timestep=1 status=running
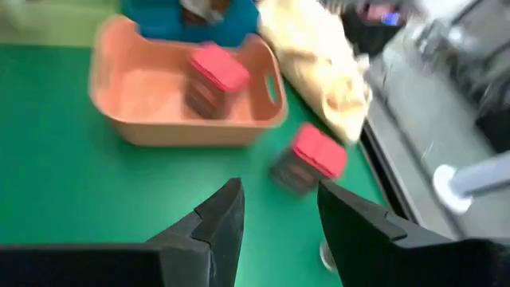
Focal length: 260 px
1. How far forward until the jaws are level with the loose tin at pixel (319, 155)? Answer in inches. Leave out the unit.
6.9
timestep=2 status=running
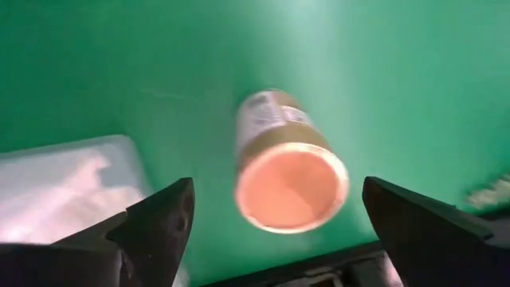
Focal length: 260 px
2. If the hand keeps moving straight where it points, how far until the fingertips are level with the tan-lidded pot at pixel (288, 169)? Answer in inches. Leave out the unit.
1.2
